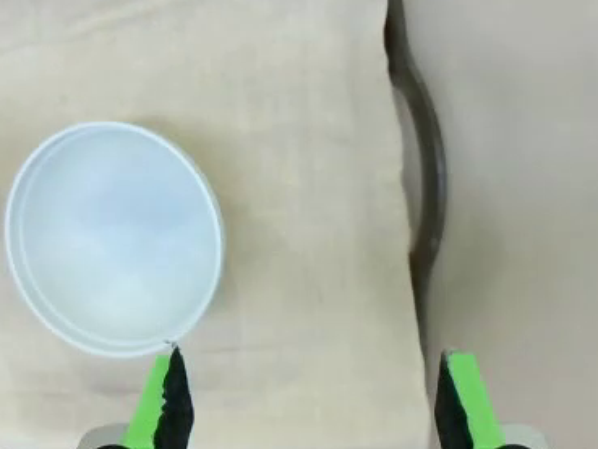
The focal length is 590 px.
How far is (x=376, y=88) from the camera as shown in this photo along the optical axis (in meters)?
0.291

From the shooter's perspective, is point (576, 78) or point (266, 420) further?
point (266, 420)

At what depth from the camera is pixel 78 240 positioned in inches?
12.27

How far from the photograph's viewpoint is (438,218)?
29.9cm

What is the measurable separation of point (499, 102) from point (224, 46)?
0.478 feet

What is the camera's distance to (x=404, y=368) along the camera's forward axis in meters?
0.309

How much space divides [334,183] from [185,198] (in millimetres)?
78

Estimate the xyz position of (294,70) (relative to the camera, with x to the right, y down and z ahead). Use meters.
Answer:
(-0.002, -0.079, 0.295)

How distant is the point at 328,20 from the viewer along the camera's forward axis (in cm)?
28.7

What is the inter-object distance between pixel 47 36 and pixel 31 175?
9.3cm

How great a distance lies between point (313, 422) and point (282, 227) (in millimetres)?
112

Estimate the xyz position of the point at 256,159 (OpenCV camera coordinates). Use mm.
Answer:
(-22, -34, 306)

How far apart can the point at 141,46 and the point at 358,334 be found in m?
0.198

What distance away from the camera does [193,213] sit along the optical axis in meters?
0.303

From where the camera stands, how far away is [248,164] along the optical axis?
307mm

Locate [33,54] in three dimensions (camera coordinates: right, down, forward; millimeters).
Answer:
(-162, -104, 326)

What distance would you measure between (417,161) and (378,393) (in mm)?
127

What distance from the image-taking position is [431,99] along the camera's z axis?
0.952ft

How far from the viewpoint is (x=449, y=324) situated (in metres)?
0.307
